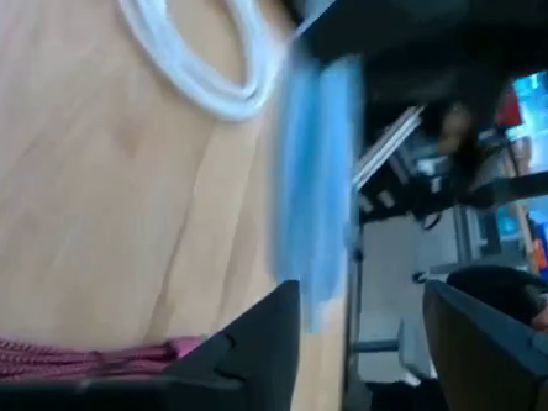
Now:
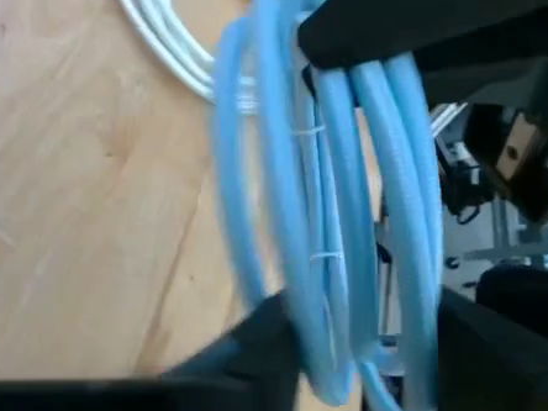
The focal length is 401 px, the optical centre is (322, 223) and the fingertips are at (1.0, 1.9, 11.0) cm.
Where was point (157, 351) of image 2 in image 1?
[164, 321]
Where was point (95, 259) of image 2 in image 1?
[112, 236]
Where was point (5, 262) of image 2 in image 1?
[40, 232]
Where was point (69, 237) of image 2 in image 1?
[91, 215]
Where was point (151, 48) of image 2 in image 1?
[149, 55]
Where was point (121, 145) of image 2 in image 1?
[130, 139]
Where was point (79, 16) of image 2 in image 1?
[92, 28]
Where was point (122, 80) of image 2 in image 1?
[129, 83]
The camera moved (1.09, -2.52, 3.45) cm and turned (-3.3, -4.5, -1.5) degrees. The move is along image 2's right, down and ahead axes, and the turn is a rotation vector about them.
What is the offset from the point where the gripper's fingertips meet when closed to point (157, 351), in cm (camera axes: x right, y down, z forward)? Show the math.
Match in image 1: (164, 321)
Lens distortion: small
Without the rotation = (164, 321) rotated by (3.3, 4.5, 1.5) degrees = (199, 291)
Disparity in y = 291 - 351 = -60 px
Pixels from centre = 291 - 223 = 68 px
Depth = (focal length · move down - pixels from centre · move ahead) / disparity = (401 · (-2.52) - 68 · 3.45) / (-60) = (-1010.52 - 234.6) / (-60) = -1245.12 / (-60) = 20.8 cm
Right of the camera = (x - centre x) · depth / focal length = (157 - 322) · 20.8 / 401 = -8.6 cm
Down from the camera = (y - centre y) · depth / focal length = (351 - 223) · 20.8 / 401 = 6.6 cm
Offset = (right, down, depth) - fingertips = (-8.6, 6.6, 20.8) - (1.0, 1.9, 11.0) = (-9.6, 4.7, 9.8) cm
Is that point where the fingertips would close? no
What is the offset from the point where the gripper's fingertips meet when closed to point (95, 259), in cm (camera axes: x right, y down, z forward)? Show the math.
Match in image 1: (112, 236)
Lens distortion: small
Without the rotation = (112, 236) rotated by (3.3, 4.5, 1.5) degrees = (151, 208)
Disparity in x = 151 - 95 = 56 px
Pixels from centre = 151 - 322 = -171 px
Depth = (focal length · move right - pixels from centre · move ahead) / disparity = (401 · 1.09 - (-171) · 3.45) / 56 = (437.09 - (-589.95)) / 56 = 1027.04 / 56 = 18.3 cm
Right of the camera = (x - centre x) · depth / focal length = (95 - 322) · 18.3 / 401 = -10.4 cm
Down from the camera = (y - centre y) · depth / focal length = (259 - 223) · 18.3 / 401 = 1.6 cm
Offset = (right, down, depth) - fingertips = (-10.4, 1.6, 18.3) - (1.0, 1.9, 11.0) = (-11.4, -0.3, 7.3) cm
Is that point where the fingertips would close? no
